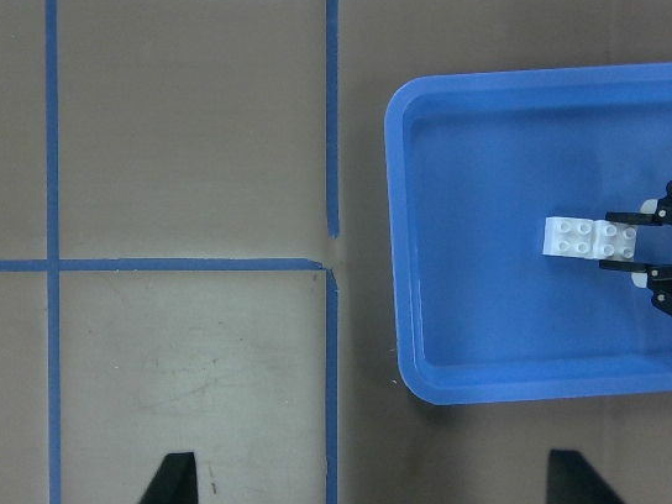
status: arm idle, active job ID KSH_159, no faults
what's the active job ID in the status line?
The active job ID is KSH_159.
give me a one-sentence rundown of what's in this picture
A top-down view of a tabletop marked with tape lines, with a tray on the right holding small white studded bricks next to black gripper-like fingers.
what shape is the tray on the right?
It looks rectangular with rounded corners, though its right side is out of frame.
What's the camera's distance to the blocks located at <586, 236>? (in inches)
18.2 inches
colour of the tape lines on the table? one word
Blue
